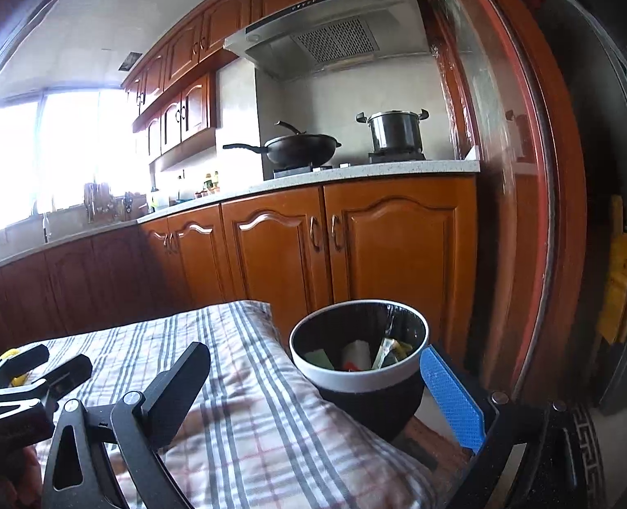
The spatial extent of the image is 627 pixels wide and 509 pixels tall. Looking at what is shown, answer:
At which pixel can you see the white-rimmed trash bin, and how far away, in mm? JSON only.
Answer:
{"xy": [362, 381], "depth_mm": 251}

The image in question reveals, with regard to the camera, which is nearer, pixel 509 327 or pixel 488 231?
pixel 509 327

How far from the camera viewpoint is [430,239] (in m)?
0.644

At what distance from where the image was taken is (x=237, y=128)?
1.220 m

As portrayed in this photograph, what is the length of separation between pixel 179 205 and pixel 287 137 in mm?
617

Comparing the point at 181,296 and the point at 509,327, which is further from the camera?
the point at 181,296

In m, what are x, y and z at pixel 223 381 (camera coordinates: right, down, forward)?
(-0.120, 0.168, 0.291)

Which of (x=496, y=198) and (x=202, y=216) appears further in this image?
(x=202, y=216)

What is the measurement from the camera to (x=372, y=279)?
751 millimetres

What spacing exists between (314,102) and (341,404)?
1.439m

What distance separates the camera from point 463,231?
591mm

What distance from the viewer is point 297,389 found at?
0.836 ft

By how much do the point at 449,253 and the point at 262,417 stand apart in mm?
615

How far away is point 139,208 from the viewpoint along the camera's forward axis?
5.522 feet

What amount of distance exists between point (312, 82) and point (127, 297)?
68.86 inches

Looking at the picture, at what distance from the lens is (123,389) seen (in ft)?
0.835

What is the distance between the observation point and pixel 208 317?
1.585ft

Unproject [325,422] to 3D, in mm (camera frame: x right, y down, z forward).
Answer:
(12, 160, 204)
